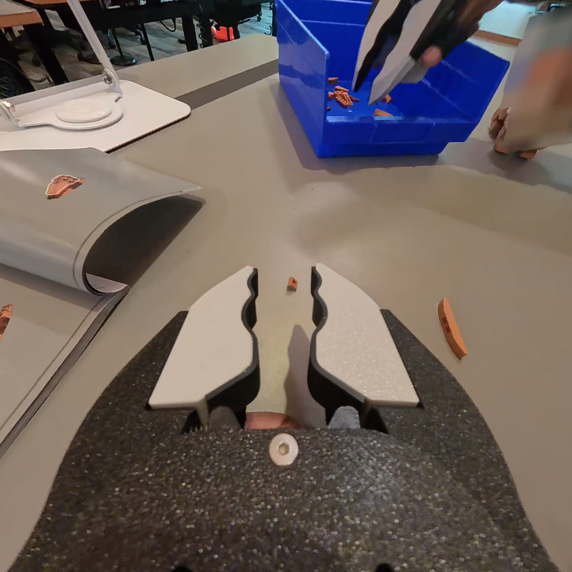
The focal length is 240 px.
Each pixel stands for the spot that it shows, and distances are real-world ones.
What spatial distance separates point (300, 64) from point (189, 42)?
231.3 cm

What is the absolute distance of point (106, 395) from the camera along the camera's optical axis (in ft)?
0.211

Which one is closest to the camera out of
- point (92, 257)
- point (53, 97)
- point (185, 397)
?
point (185, 397)

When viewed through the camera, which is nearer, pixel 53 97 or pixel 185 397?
pixel 185 397

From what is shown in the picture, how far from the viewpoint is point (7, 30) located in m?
2.427

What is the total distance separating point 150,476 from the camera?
0.150 feet

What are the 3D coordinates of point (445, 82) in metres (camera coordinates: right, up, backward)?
(0.219, 0.279, -0.329)

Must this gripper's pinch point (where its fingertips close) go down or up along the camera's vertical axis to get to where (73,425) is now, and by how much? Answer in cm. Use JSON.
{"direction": "down", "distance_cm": 8.8}

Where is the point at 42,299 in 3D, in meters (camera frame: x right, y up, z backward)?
(-0.168, -0.009, -0.166)

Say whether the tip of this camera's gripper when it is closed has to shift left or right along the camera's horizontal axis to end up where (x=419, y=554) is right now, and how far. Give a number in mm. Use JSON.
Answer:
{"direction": "right", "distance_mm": 22}

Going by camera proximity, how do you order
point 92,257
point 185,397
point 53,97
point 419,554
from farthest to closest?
point 53,97 > point 92,257 > point 185,397 > point 419,554

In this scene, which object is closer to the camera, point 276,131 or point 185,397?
point 185,397

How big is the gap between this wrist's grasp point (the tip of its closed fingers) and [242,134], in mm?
279

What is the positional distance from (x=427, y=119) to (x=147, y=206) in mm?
330

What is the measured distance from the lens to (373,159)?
0.325m

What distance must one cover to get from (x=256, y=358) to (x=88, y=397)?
0.137m

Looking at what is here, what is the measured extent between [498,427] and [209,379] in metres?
0.192

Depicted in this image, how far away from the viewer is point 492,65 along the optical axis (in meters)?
0.275

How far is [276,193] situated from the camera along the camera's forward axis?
0.874 ft

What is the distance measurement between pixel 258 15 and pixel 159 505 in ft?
19.791

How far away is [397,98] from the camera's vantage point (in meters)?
0.412

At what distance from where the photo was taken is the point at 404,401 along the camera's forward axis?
2.46 inches

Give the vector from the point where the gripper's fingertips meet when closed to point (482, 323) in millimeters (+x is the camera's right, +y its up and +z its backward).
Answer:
(162, -40, -53)

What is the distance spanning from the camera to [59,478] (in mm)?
49

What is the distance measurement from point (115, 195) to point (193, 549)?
0.657 ft

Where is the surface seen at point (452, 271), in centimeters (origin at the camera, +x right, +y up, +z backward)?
(15.6, 1.3, -22.5)
